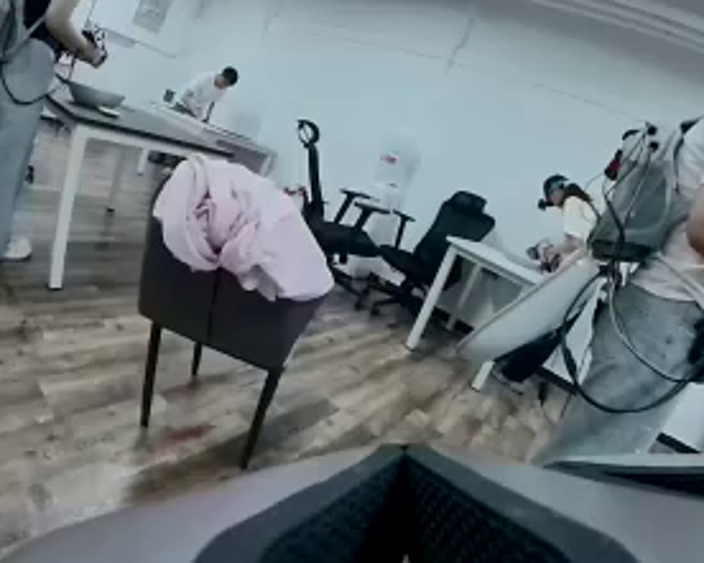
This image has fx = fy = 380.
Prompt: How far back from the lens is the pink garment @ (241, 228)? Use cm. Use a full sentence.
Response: Measured from the camera, the pink garment @ (241, 228) is 61.5 cm away.

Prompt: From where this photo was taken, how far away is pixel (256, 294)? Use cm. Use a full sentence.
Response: The estimated depth of pixel (256, 294) from the camera is 79.6 cm.

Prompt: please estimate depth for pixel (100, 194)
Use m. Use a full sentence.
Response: The depth of pixel (100, 194) is 2.726 m.

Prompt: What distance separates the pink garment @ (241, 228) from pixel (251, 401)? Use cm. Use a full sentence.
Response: The estimated distance from pixel (251, 401) to the pink garment @ (241, 228) is 93.6 cm.

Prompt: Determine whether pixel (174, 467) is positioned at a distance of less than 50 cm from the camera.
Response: No.

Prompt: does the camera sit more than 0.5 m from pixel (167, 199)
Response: Yes.

